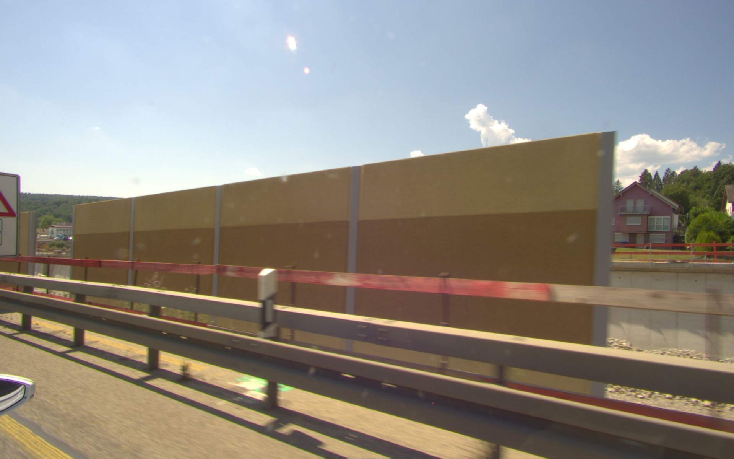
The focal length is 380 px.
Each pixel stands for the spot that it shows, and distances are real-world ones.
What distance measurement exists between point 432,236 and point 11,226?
1037 cm

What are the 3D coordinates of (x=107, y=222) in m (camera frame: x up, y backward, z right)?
(0.53, -15.09, -10.43)

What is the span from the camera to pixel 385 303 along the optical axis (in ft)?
27.1

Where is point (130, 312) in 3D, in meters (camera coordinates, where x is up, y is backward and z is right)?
(-1.34, -6.87, -4.34)

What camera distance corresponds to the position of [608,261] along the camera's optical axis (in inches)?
241

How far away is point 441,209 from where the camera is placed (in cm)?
766

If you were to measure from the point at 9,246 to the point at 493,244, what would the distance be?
11.5 metres

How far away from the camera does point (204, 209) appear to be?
11.8m

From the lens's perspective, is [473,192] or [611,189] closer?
[611,189]

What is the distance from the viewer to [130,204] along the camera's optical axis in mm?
14201

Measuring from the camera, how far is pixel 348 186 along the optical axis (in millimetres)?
8926

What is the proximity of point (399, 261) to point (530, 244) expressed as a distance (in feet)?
8.72

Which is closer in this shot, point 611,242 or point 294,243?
point 611,242

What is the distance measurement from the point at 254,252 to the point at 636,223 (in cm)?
6860

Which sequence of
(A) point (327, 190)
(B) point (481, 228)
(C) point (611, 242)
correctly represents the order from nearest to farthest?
(C) point (611, 242), (B) point (481, 228), (A) point (327, 190)

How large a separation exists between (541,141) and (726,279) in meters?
22.9

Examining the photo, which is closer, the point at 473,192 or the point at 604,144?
the point at 604,144

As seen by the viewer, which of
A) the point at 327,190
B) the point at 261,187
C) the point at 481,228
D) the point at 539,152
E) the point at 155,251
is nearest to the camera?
the point at 539,152

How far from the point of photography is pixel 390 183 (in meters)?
8.30

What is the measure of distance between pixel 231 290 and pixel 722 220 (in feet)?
226

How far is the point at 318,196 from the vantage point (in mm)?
9365

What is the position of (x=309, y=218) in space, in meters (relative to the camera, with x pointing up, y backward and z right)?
(0.43, -9.52, -1.48)

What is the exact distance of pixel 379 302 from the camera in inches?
329
